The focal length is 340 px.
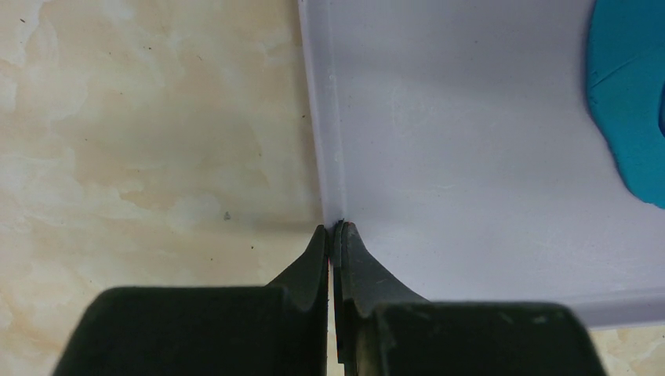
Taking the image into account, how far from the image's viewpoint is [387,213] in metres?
0.151

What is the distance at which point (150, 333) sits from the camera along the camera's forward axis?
0.031 metres

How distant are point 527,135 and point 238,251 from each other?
0.137 meters

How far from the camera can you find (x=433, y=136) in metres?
0.139

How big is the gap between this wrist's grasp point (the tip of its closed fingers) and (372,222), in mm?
16

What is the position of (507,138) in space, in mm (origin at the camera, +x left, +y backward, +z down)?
(-70, -140, -21)

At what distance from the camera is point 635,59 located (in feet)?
0.416

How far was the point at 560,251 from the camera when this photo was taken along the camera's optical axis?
0.531 ft

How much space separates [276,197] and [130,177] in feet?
0.205

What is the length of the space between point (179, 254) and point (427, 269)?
118 mm

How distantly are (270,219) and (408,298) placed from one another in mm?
90

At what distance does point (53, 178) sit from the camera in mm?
143

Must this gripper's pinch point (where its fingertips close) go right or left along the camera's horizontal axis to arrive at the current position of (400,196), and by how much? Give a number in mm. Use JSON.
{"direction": "right", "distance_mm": 27}

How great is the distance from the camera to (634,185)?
148 mm

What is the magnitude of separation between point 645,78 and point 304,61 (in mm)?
131

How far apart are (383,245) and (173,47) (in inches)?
4.69

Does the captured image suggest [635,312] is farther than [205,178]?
Yes

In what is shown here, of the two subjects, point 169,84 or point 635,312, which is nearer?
point 169,84

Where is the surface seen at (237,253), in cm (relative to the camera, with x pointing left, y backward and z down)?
(4.7, -15.9, 3.1)

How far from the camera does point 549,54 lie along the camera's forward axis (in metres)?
0.128

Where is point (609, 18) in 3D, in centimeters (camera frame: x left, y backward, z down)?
(-10.0, -12.3, -6.2)

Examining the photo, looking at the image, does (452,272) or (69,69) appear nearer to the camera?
(69,69)

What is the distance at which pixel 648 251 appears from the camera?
0.163 metres

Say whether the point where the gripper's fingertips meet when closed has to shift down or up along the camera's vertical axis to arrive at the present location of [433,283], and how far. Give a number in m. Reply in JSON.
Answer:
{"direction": "down", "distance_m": 0.028}

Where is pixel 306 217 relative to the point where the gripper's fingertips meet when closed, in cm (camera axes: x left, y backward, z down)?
(1.4, -0.4, -0.6)
